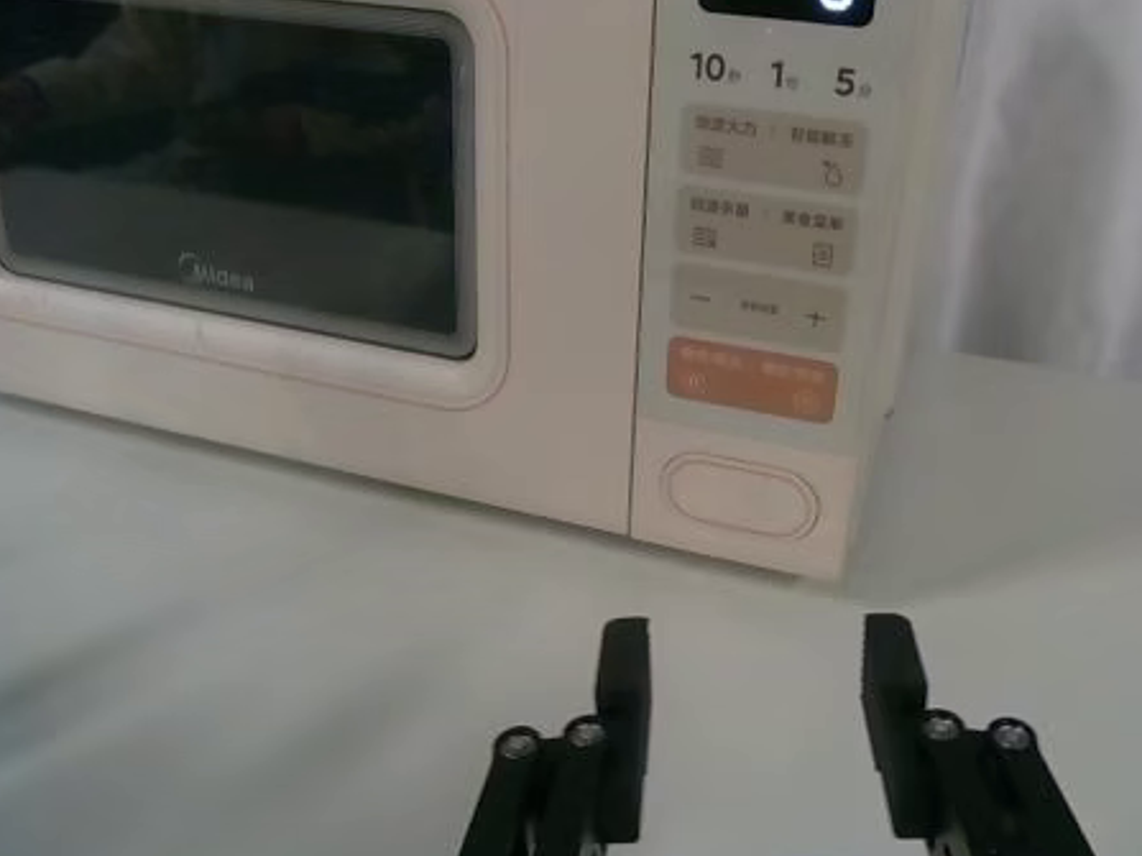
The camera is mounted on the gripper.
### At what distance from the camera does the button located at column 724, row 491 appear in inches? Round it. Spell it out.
fourteen inches

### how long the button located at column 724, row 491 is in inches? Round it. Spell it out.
two inches

